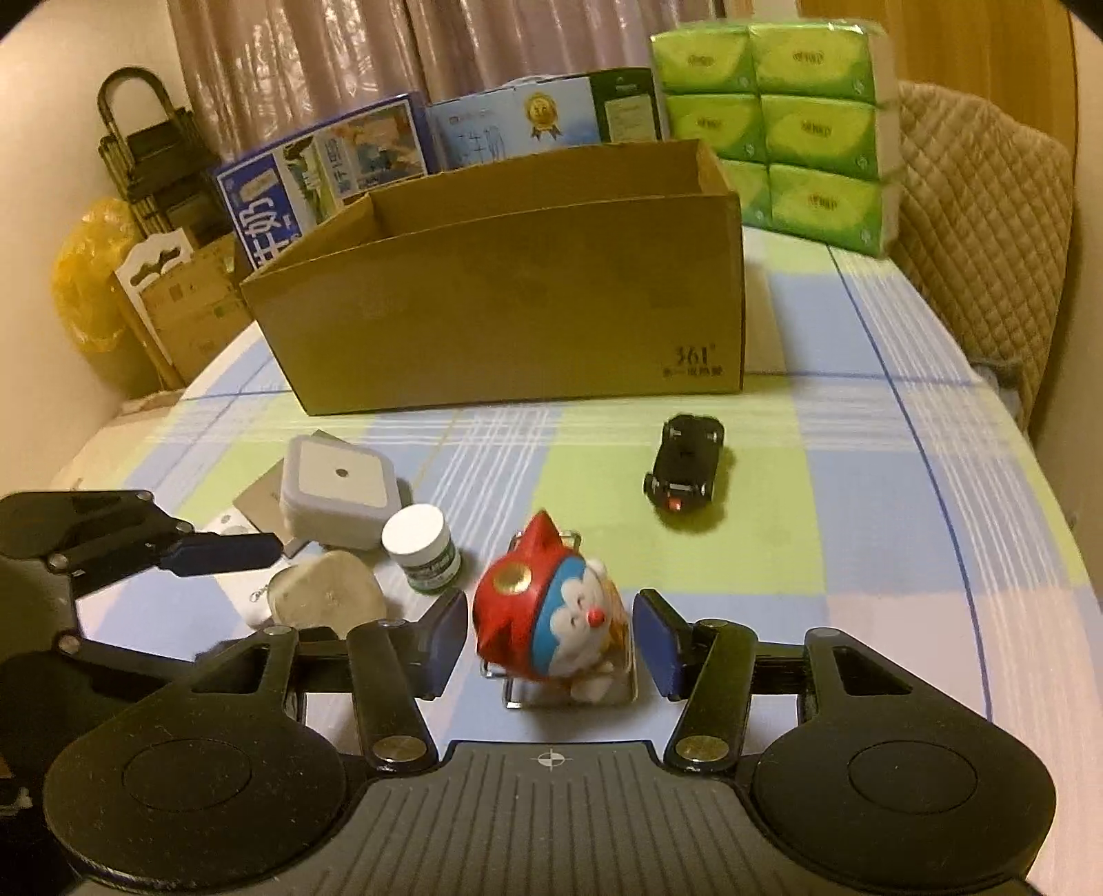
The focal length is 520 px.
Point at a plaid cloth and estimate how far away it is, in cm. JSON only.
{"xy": [886, 505], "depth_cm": 22.1}
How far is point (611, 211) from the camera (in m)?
0.24
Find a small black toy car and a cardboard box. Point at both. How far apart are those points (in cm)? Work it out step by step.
Small black toy car: at (680, 483), depth ≈ 23.8 cm
Cardboard box: at (580, 271), depth ≈ 26.7 cm
Offset in the image plane ≈ 12.4 cm
Depth offset = 26.7 - 23.8 = 2.9 cm
Distance = sqrt(offset in the image plane^2 + depth offset^2) = sqrt(12.4^2 + 2.9^2) = 12.7 cm
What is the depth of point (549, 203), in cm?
43.0
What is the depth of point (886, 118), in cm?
32.7
